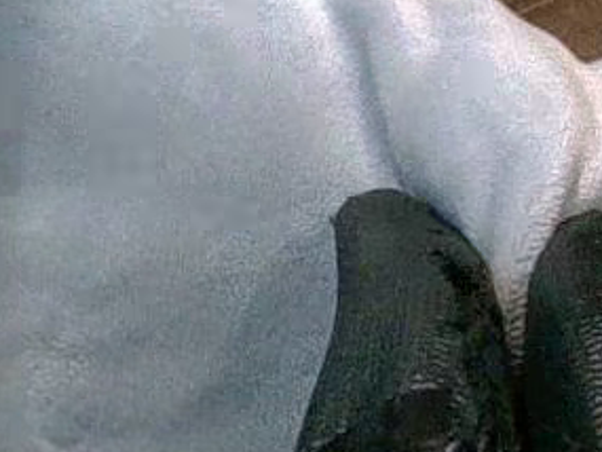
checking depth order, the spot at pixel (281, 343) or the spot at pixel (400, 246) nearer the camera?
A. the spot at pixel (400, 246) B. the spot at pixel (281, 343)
A
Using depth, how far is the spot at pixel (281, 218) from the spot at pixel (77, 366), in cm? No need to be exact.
4cm
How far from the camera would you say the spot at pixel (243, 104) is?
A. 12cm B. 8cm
A
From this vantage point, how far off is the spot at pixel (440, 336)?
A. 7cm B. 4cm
A
